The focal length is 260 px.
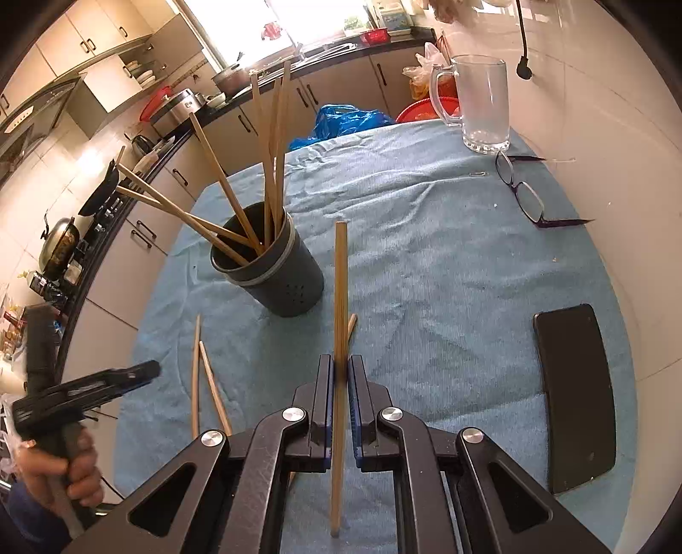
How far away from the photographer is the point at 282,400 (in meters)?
0.235

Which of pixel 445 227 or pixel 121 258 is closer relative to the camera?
pixel 445 227

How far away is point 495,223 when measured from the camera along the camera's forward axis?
24.8 cm

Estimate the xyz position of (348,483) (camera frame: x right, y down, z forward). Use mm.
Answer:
(10, 156, 176)

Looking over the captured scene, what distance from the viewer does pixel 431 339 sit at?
217mm

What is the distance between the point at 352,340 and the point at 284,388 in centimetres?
8.2

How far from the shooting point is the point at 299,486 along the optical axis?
0.185m

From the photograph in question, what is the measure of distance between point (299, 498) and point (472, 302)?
0.782 feet

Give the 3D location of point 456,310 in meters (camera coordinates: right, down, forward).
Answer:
(0.110, 0.014, 0.221)

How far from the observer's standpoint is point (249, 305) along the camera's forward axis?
0.310 m

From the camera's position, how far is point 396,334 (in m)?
0.231

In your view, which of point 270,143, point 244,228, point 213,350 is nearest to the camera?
point 270,143

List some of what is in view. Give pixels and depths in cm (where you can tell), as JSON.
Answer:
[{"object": "dark round holder", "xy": [277, 273], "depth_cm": 21.8}, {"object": "blue bag", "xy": [341, 119]}, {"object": "blue cloth", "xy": [426, 256], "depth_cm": 25.9}, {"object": "black phone", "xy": [576, 392]}, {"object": "glass mug", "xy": [482, 102]}]

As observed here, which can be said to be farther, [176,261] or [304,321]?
[176,261]

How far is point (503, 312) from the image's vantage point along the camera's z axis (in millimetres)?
203

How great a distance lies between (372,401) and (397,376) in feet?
0.446

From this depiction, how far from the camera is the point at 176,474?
0.046m

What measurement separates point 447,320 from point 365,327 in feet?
0.251
